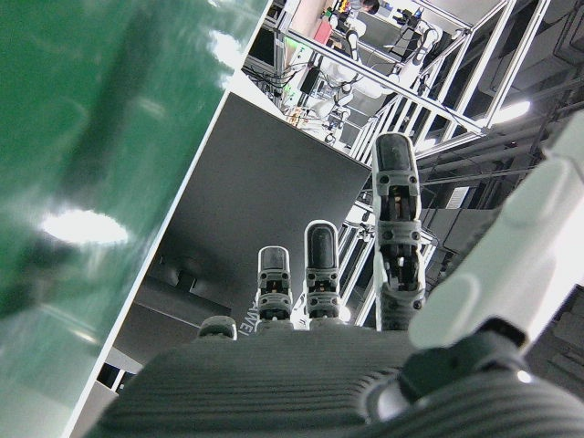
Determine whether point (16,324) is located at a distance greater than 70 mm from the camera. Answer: Yes.
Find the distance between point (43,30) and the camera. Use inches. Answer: 2.8
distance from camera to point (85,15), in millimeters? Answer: 80
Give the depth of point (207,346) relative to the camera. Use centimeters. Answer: 10.0
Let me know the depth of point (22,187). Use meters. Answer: 0.086
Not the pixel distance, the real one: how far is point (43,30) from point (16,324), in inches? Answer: 3.1
